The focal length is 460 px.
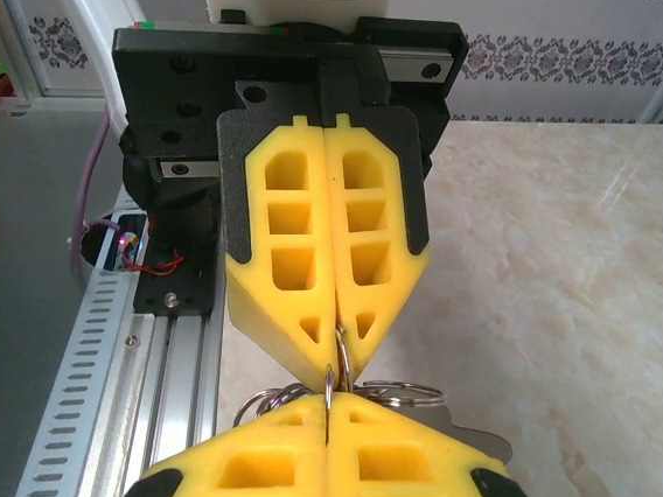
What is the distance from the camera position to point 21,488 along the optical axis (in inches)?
12.15

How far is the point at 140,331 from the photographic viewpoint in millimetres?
401

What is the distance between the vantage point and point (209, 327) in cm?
41.3

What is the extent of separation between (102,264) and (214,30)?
0.389 metres

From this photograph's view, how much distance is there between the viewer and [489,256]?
504 mm

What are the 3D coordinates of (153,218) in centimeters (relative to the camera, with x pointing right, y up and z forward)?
(-16.5, 2.8, 42.2)

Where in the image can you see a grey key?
[474,441]

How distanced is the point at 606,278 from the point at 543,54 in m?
0.404

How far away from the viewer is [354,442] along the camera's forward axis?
0.071m

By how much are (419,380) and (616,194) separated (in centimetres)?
41.2

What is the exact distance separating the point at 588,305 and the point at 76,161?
0.604 m

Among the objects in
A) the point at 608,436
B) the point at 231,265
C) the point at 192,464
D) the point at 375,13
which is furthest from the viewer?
the point at 608,436

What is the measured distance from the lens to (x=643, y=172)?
25.44 inches

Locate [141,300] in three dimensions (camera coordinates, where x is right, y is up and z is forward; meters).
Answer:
(-0.174, -0.048, 0.419)

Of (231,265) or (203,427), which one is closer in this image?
(231,265)

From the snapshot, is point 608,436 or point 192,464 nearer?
point 192,464

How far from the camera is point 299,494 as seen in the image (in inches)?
2.30

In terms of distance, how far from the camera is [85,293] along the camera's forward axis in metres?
0.424
